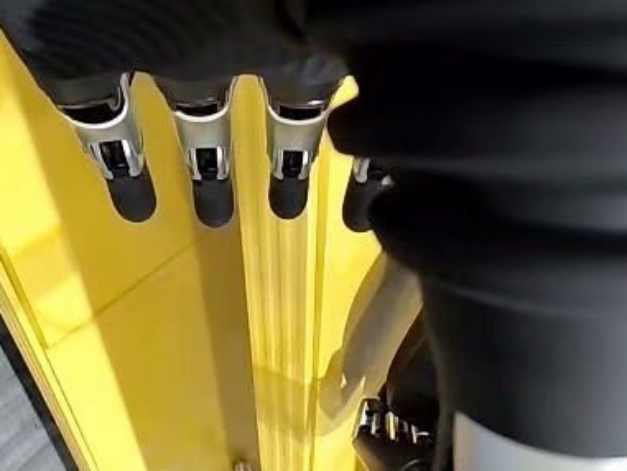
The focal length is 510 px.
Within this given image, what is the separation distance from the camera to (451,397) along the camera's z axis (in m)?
0.076

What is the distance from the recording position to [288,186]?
179 millimetres

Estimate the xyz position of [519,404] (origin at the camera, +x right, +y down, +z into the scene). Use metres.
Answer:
(0.026, 0.022, 0.067)

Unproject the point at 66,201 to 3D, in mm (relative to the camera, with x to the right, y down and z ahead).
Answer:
(-302, -43, 613)

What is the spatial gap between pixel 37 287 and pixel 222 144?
1.745 feet

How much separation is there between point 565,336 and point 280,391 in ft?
1.122

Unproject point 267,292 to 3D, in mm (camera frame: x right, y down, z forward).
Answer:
(-30, 37, 336)

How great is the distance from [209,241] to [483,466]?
2.826ft

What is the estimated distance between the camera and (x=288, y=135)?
159 millimetres

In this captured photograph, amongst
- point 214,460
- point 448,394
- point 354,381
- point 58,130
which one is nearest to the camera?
point 448,394

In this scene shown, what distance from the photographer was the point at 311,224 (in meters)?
0.293

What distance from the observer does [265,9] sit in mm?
70

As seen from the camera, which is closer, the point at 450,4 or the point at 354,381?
the point at 450,4

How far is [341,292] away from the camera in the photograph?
0.352m

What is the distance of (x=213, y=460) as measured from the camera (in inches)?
42.24

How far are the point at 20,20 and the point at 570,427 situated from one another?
0.097 meters

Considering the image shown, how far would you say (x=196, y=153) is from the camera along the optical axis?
0.164 metres

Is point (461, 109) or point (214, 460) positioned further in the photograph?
point (214, 460)

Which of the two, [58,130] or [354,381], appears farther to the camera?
[58,130]

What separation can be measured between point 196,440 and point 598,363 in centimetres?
105.7

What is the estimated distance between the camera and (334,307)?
0.352 meters

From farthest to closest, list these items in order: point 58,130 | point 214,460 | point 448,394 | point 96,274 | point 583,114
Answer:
point 214,460 → point 96,274 → point 58,130 → point 448,394 → point 583,114

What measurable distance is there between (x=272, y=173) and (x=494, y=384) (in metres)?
0.124
